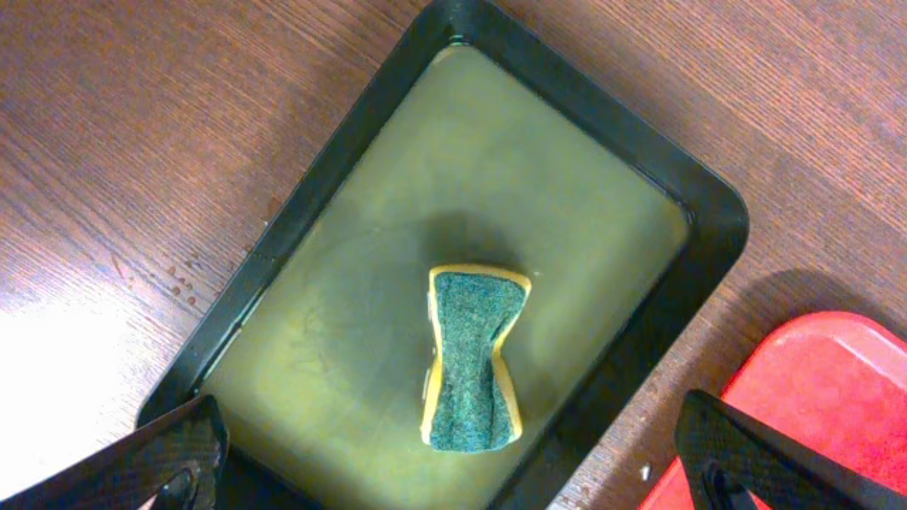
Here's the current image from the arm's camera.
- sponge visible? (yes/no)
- Yes
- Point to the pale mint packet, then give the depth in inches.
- I don't see any pale mint packet in this image.
